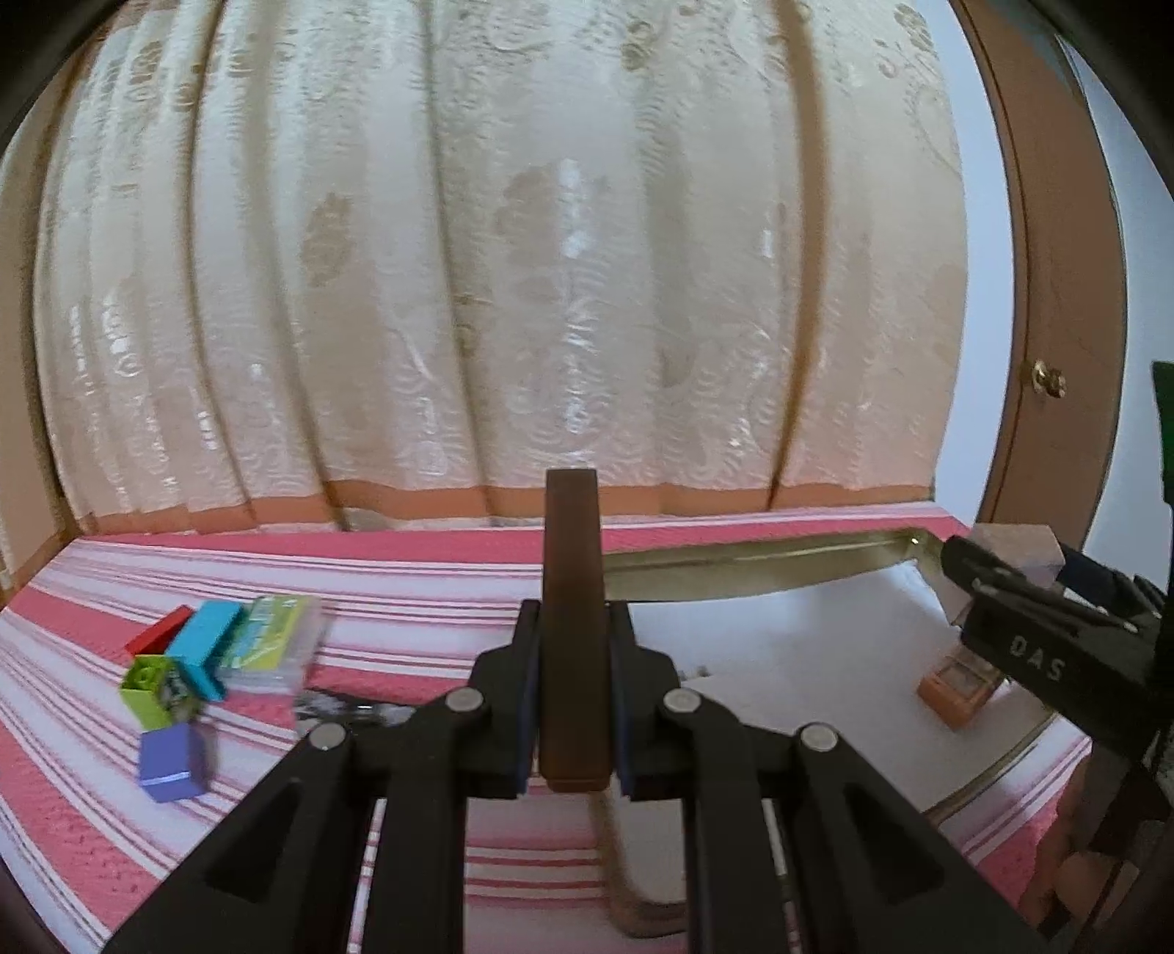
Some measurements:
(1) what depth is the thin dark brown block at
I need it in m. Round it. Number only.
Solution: 0.10
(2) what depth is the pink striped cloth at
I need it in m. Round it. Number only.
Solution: 0.30
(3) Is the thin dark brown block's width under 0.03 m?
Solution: yes
